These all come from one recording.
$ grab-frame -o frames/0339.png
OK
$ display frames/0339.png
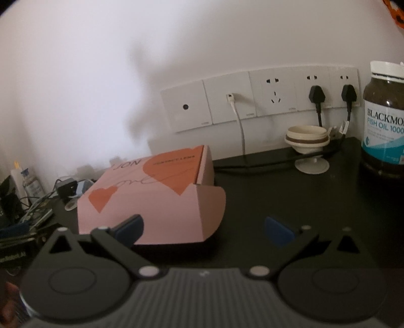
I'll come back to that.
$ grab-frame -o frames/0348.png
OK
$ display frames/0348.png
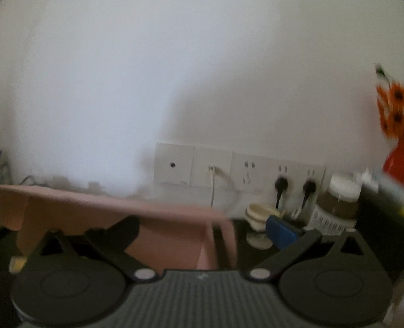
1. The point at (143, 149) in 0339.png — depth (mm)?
389 mm
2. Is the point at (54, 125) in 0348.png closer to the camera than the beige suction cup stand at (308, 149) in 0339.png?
no
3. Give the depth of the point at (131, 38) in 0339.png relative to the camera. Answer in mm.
281 mm
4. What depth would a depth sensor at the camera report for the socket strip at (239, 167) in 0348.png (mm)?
429 mm
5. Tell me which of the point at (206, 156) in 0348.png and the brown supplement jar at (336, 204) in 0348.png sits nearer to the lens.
the brown supplement jar at (336, 204) in 0348.png
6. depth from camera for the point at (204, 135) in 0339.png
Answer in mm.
361 mm
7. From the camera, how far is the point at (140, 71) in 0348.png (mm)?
377 mm
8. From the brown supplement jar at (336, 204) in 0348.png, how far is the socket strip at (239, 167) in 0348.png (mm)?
224 mm
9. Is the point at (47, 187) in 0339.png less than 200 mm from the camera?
no
